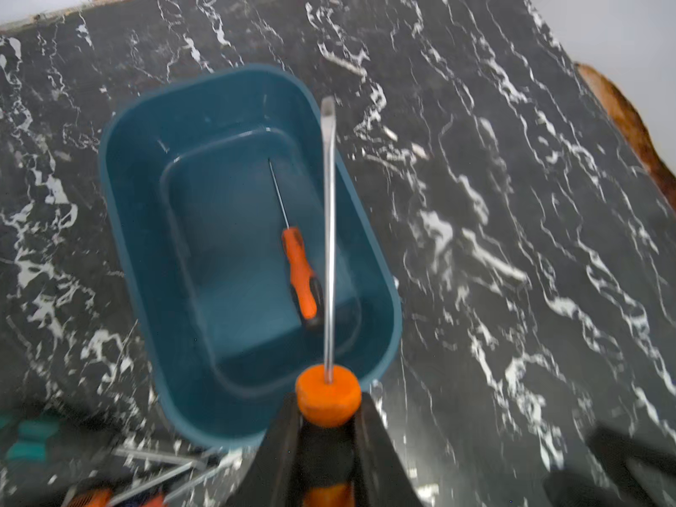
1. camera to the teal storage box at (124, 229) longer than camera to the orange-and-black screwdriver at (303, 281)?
No.
